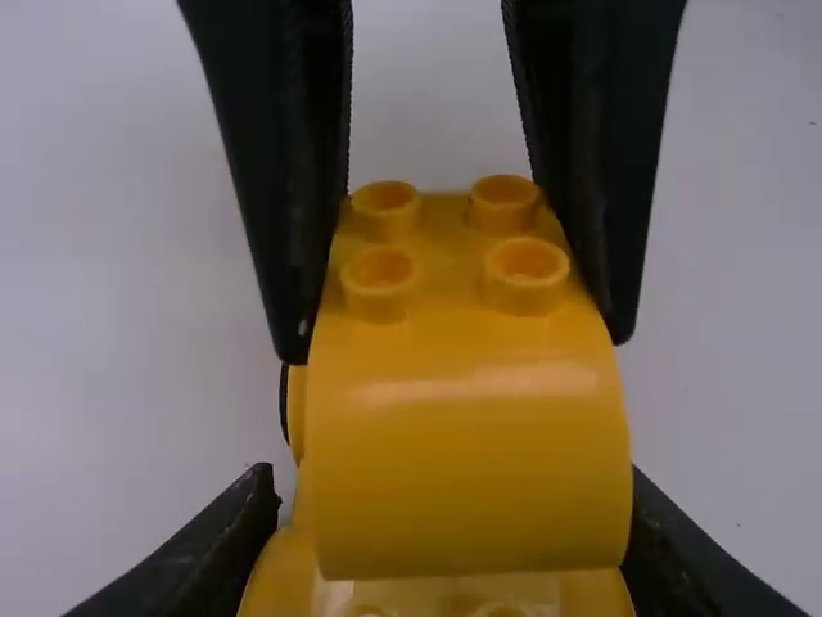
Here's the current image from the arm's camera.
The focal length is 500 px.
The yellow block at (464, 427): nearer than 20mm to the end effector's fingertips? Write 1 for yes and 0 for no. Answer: 0
